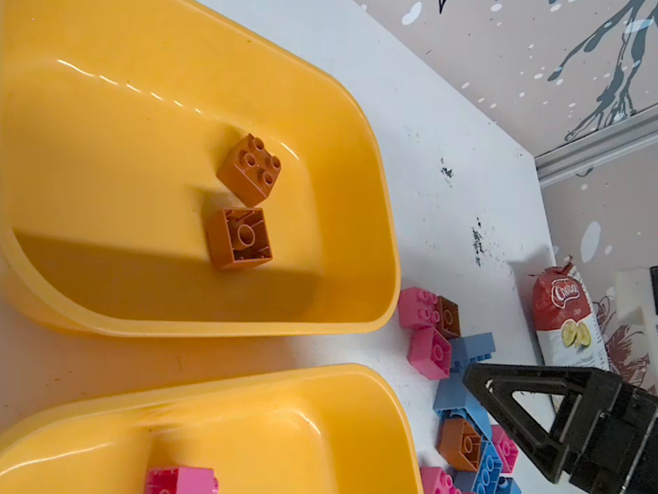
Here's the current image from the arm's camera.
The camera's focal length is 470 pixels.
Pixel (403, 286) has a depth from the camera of 17.8 inches.
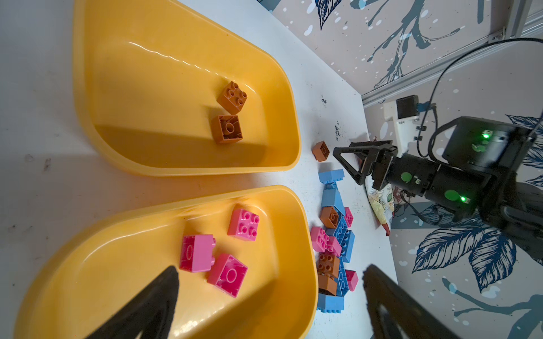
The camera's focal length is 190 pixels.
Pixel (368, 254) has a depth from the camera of 21.0 inches.
